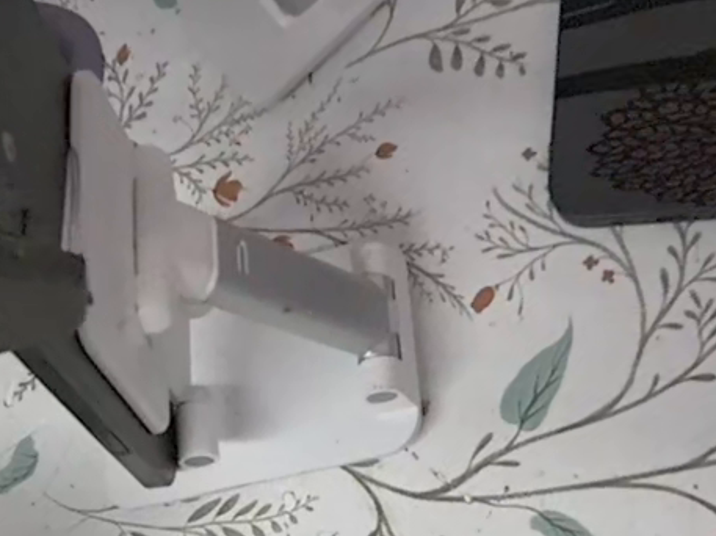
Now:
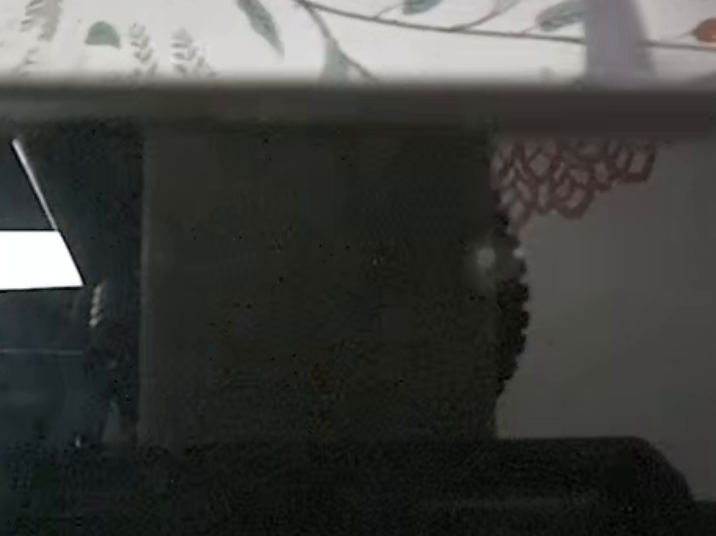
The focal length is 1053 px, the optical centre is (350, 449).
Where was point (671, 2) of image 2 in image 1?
out of view
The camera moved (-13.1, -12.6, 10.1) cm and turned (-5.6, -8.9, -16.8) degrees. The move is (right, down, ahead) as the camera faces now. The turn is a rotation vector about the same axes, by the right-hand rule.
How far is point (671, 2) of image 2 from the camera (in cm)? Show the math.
Same point in image 1: out of view, so can't triangulate
Depth by eye ≈ 33.1 cm
